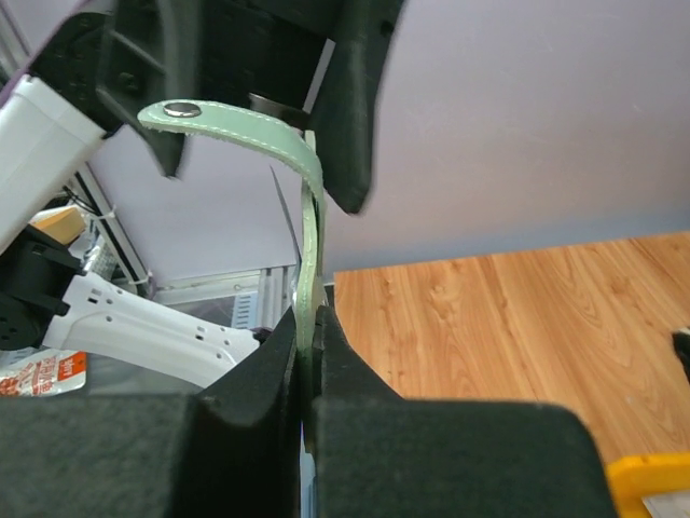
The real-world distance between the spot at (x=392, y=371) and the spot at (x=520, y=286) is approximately 0.250 metres.
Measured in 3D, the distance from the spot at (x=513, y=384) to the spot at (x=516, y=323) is 0.104 metres.
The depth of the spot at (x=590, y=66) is 0.625 metres.
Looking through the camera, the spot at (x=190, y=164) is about 0.679 metres away.
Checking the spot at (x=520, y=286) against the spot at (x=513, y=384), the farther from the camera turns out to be the spot at (x=520, y=286).
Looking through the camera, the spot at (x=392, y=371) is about 0.637 metres away.
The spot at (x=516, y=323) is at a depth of 0.674 metres.
